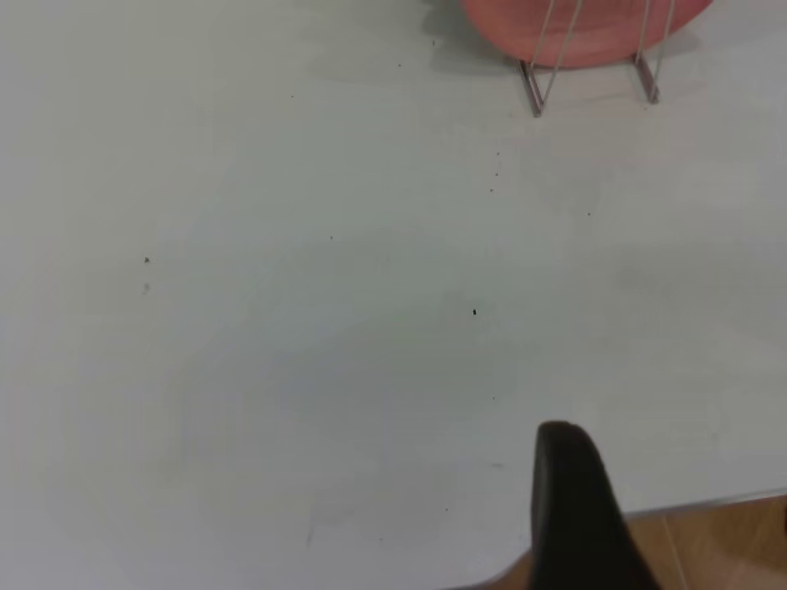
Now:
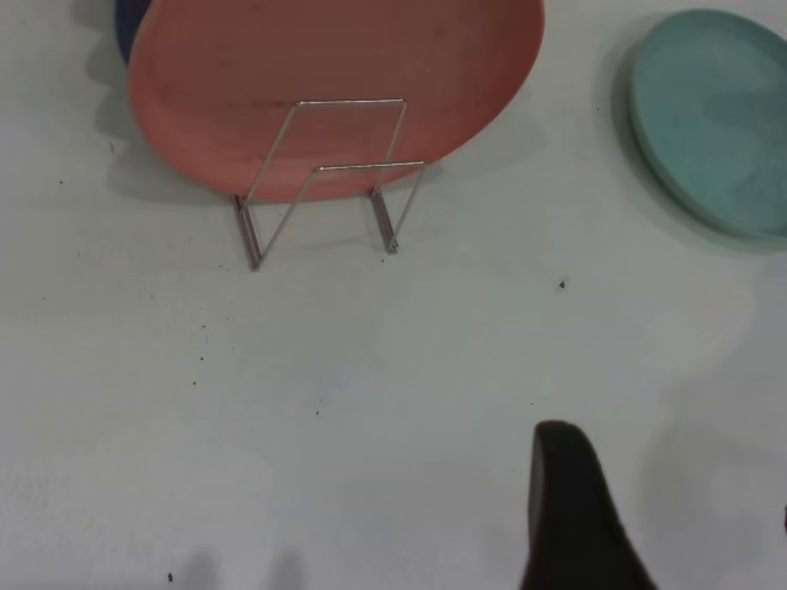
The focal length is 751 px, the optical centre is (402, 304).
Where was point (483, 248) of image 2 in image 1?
[741, 99]
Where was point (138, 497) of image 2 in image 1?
[451, 261]
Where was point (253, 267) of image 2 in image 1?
[536, 114]
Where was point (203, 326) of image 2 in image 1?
[498, 154]
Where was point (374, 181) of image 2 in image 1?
[636, 46]
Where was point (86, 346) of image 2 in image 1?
[416, 165]
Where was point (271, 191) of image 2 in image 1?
[550, 58]
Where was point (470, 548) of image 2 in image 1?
[729, 322]
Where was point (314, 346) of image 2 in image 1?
[585, 169]
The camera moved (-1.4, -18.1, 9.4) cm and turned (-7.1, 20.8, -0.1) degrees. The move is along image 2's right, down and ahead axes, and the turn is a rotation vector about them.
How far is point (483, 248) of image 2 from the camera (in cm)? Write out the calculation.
Match in image 1: (741, 99)
Lens distortion: small
Corrected for the turn = (741, 99) rotated by (7.1, -20.8, 0.1) degrees = (455, 18)
Parallax in y = 18 − 248 = -230 px
Pixels from centre = 18 − 304 = -286 px
Depth = (focal length × move down − pixels from centre × move ahead) ÷ parallax = (751 × (-18.1) − (-286) × 9.4) ÷ (-230) = (-13593.1 − (-2688.4)) ÷ (-230) = -10904.7 ÷ (-230) = 47.4 cm
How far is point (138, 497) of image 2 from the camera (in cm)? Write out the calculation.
Match in image 1: (451, 261)
Lens distortion: small
Corrected for the turn = (451, 261) rotated by (7.1, -20.8, 0.1) degrees = (170, 161)
Parallax in y = 161 − 497 = -336 px
Pixels from centre = 161 − 304 = -143 px
Depth = (focal length × move down − pixels from centre × move ahead) ÷ parallax = (751 × (-18.1) − (-143) × 9.4) ÷ (-336) = (-13593.1 − (-1344.2)) ÷ (-336) = -12248.9 ÷ (-336) = 36.5 cm
